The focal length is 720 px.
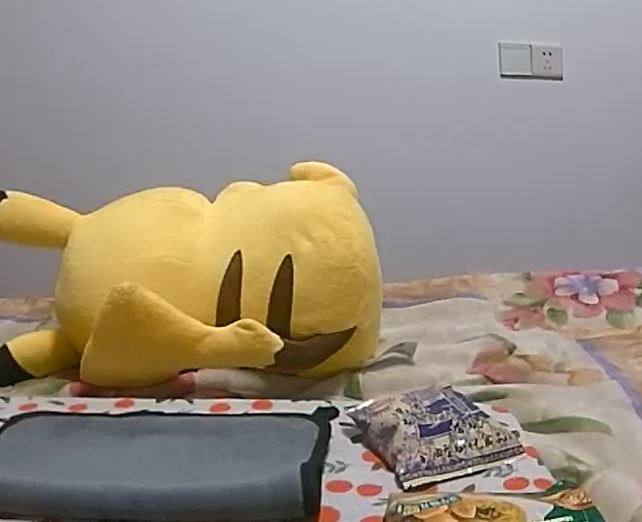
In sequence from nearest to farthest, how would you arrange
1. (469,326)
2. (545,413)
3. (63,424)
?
(63,424), (545,413), (469,326)

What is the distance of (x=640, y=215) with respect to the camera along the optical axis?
1.82 meters

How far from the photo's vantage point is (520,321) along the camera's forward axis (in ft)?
3.28

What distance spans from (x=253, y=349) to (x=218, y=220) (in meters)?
0.17

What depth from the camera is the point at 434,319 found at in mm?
996

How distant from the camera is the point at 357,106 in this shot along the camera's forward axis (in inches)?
71.38

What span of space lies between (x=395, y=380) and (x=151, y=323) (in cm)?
28.0

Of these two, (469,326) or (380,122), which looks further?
(380,122)

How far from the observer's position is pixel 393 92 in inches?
70.95

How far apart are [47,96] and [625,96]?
1.54 meters

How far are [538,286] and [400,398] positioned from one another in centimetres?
56.1

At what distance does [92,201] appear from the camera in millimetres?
1883

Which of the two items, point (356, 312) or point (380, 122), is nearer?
point (356, 312)

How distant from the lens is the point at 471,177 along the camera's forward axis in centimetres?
183.2

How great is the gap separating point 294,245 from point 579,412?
1.140 feet

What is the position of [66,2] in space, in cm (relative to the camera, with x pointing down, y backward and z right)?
(-72.0, -177.7, -66.7)

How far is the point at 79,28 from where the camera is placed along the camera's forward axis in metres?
1.79

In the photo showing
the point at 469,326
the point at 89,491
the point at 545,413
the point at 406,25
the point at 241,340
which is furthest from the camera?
the point at 406,25

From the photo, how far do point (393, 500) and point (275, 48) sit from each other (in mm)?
1538

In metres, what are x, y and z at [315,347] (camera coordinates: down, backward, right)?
(0.093, -0.775, -0.006)

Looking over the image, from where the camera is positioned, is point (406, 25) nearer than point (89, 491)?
No

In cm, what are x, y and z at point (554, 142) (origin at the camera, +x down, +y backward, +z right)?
(-32.2, -180.4, 60.9)

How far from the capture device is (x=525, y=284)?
43.70 inches
